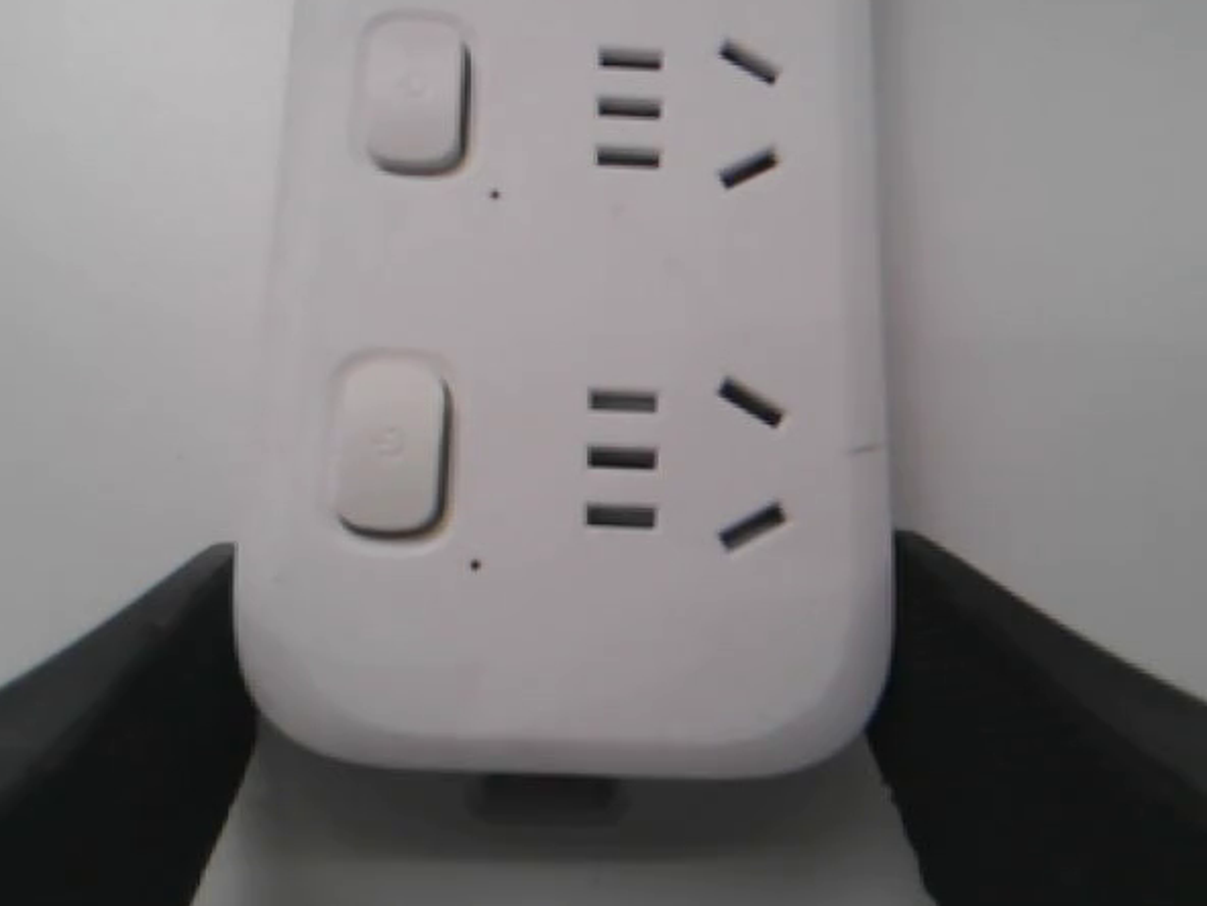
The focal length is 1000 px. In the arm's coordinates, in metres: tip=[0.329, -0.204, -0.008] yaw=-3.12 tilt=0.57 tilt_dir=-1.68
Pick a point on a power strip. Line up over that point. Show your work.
Power strip: pixel (569, 519)
Going straight down, the gripper lands at: (564, 651)
Offset right in the picture ≈ -0.002 m
Offset up in the picture ≈ 0.014 m
Picture right, in the arm's axes = (cos(yaw), sin(yaw)) = (cos(-3.12), sin(-3.12)) = (-1.000, -0.022)
Picture up, in the arm's axes = (-sin(yaw), cos(yaw)) = (0.022, -1.000)
Move = offset right × picture right + offset up × picture up = -0.002 × (-1.000, -0.022) + 0.014 × (0.022, -1.000) = (0.002, -0.014) m
New position = tip + move = (0.329, -0.204) + (0.002, -0.014) = (0.331, -0.218) m
Distance to move = √(0.002² + (-0.014)²) = 0.014 m
Already lined up (within 0.02 m)? 0.014 < 0.02, so yes
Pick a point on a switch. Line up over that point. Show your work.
Switch: pixel (416, 56)
Going straight down, the gripper lands at: (564, 651)
Offset right in the picture ≈ -0.019 m
Offset up in the picture ≈ 0.066 m
Picture right, in the arm's axes = (cos(yaw), sin(yaw)) = (cos(-3.12), sin(-3.12)) = (-1.000, -0.022)
Picture up, in the arm's axes = (-sin(yaw), cos(yaw)) = (0.022, -1.000)
Move = offset right × picture right + offset up × picture up = -0.019 × (-1.000, -0.022) + 0.066 × (0.022, -1.000) = (0.020, -0.066) m
New position = tip + move = (0.329, -0.204) + (0.020, -0.066) = (0.349, -0.270) m
Distance to move = √(0.020² + (-0.066)²) = 0.069 m
Already lined up (within 0.02 m)? 0.069 ≥ 0.02, so no
